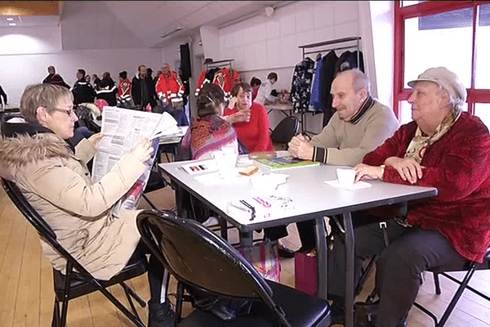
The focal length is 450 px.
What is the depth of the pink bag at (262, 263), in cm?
210.5
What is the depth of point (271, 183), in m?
1.560
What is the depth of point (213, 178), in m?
1.842
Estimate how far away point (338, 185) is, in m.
1.670
